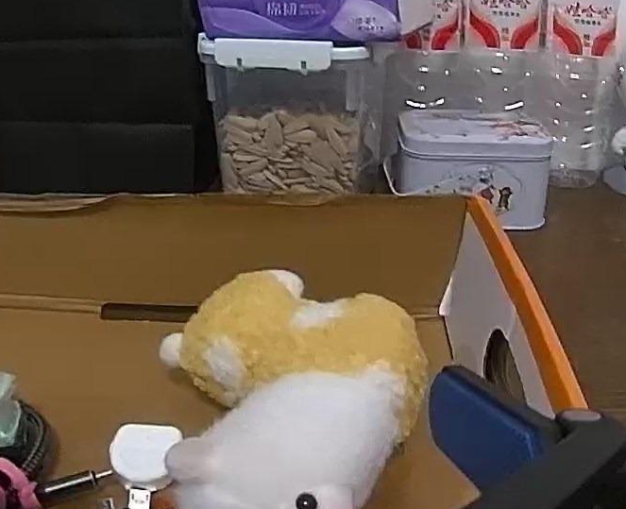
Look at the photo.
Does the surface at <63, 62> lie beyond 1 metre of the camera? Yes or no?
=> no
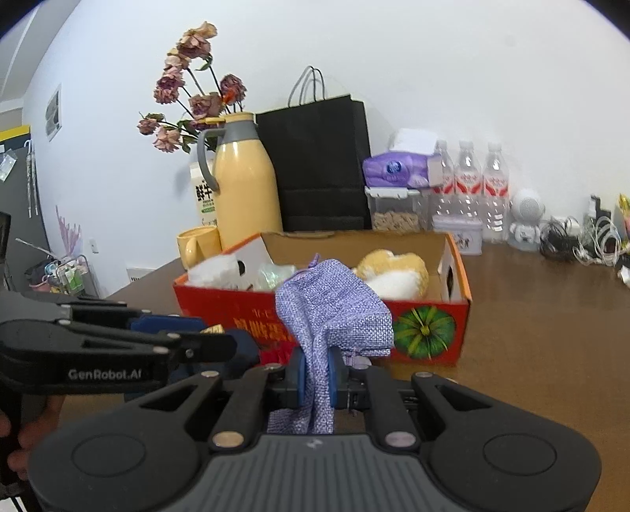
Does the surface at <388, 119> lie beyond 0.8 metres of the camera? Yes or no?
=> no
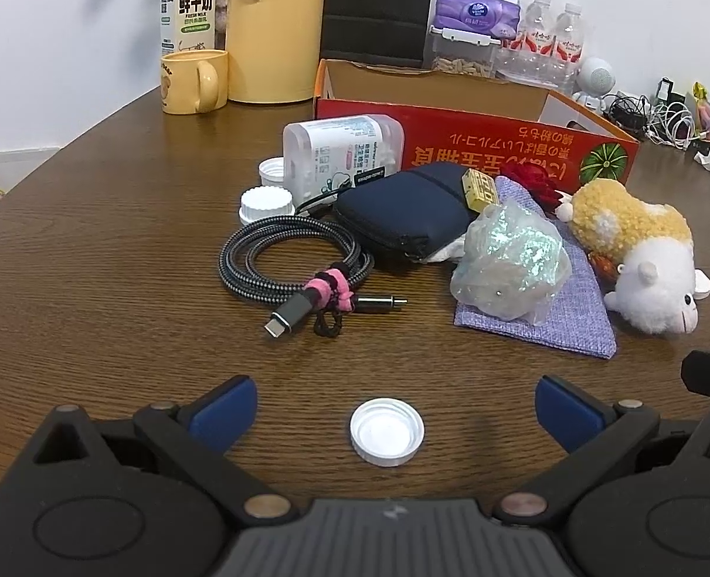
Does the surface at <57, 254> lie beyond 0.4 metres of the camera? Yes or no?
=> no
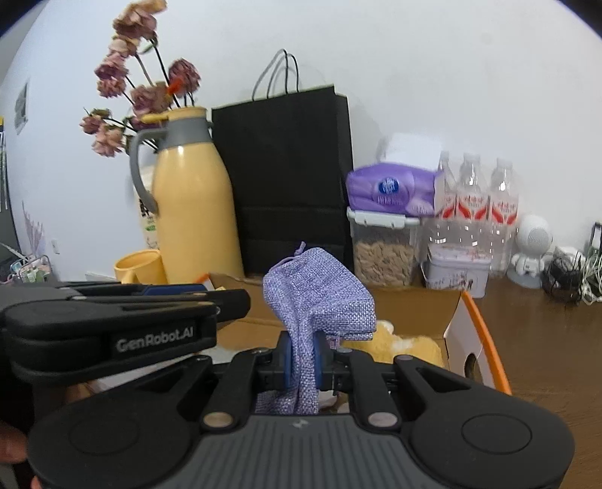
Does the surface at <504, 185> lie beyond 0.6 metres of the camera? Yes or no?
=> no
